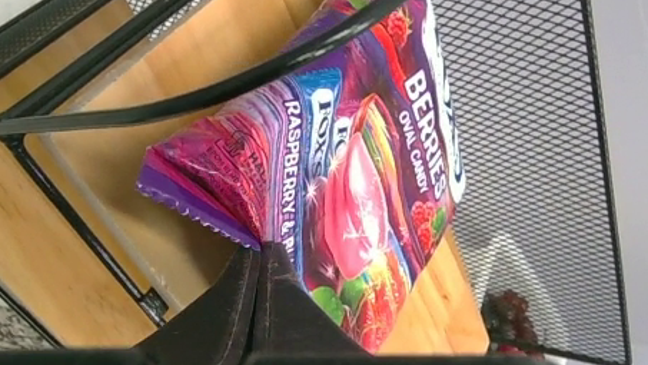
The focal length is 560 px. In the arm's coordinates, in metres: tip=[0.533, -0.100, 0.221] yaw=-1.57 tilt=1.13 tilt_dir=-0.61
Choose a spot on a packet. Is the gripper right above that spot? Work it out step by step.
Packet: pixel (332, 163)
Spot straight below the gripper: (187, 245)
Error right in the image ≈ 0.027 m
Error up in the image ≈ 0.024 m
Image right, in the arm's axes = (cos(yaw), sin(yaw)) = (cos(-1.57), sin(-1.57)) = (0.001, -1.000)
Image up, in the arm's axes = (-sin(yaw), cos(yaw)) = (1.000, 0.001)
Move = error right × image right + error up × image up = 0.027 × (0.001, -1.000) + 0.024 × (1.000, 0.001) = (0.024, -0.027) m
New position = tip + move = (0.533, -0.100) + (0.024, -0.027) = (0.557, -0.127) m
Distance to move = √(0.024² + (-0.027)²) = 0.036 m
Lined up (within 0.02 m)? 0.036 ≥ 0.02, so no
